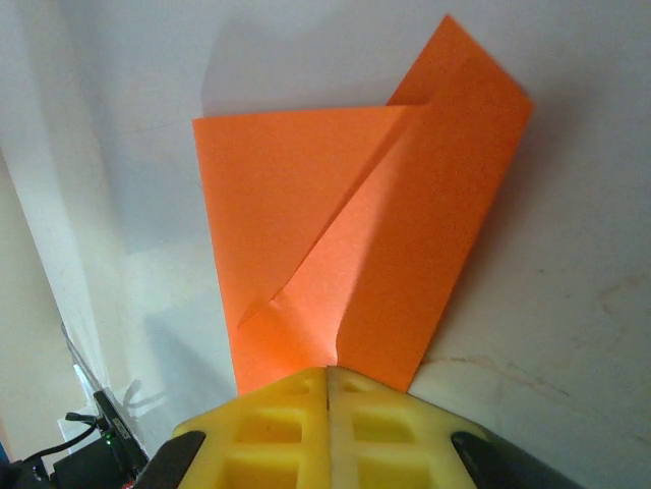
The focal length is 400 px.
Prompt: Along the viewing direction, how far away is the spot at pixel (387,322)? (Unit: metres)
Response: 0.074m

Prompt: The spot at pixel (142,441) — depth? (Unit: metres)
Response: 0.364m

Prompt: Who's closer to the camera, the spot at pixel (48,225) or the spot at pixel (243,90)?
Response: the spot at pixel (243,90)

Prompt: How far from the camera would you say the spot at pixel (102,320) is? (Unit: metres)
Response: 0.324m

Prompt: If you measured straight from the spot at pixel (102,320) to the spot at pixel (142,441) with a ruler, what would you get? (Unit: metres)
Response: 0.126m

Prompt: How far back from the lens is the spot at pixel (382,325)? (Unit: metres)
Response: 0.075m

Prompt: How far away from the viewer does the spot at pixel (270,80) sit? (Unit: metres)
Response: 0.080m

